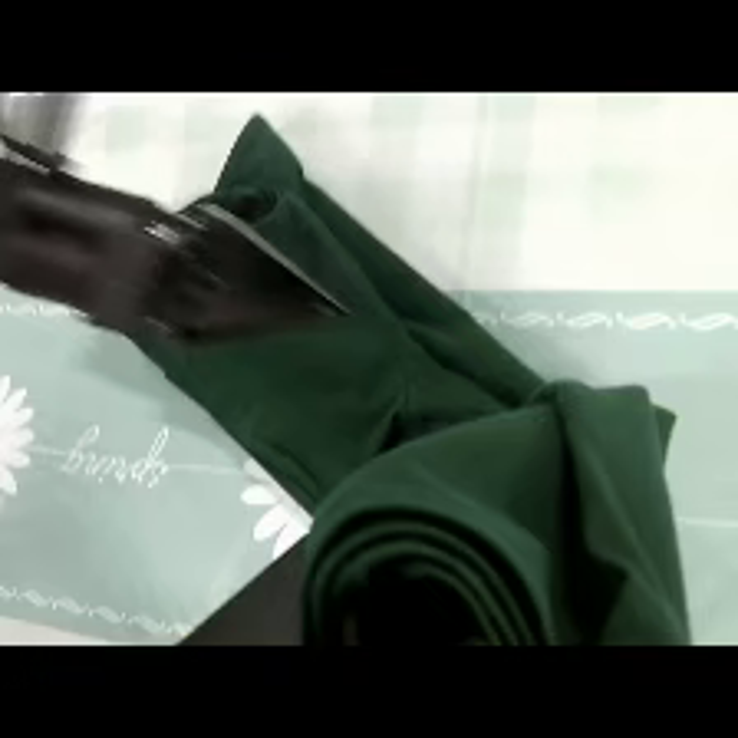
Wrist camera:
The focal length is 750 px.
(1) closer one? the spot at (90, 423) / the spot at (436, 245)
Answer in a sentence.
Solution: Of the two, the spot at (90, 423) and the spot at (436, 245), the one nearest the camera is the spot at (436, 245).
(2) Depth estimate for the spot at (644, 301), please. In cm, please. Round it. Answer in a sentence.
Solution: The estimated depth of the spot at (644, 301) from the camera is 44 centimetres.
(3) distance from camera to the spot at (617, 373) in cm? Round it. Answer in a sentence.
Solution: Seen from the camera, the spot at (617, 373) lies at a depth of 44 centimetres.
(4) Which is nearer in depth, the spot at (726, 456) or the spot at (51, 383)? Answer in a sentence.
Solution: In the comparison between the spot at (726, 456) and the spot at (51, 383), the closer to the camera is the spot at (726, 456).
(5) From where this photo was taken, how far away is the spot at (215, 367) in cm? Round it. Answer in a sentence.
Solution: Seen from the camera, the spot at (215, 367) lies at a depth of 53 centimetres.
